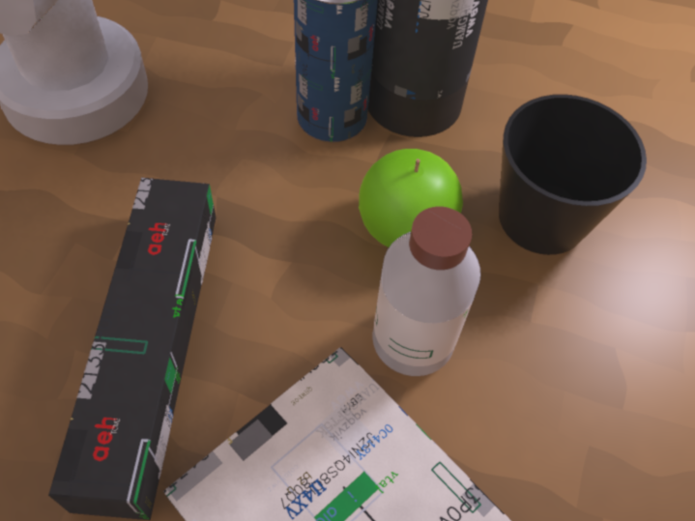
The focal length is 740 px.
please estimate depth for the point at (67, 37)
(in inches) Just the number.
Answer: 19.2
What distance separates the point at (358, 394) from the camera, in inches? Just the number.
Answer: 17.2
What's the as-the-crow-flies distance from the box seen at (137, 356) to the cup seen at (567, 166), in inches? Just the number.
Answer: 12.4
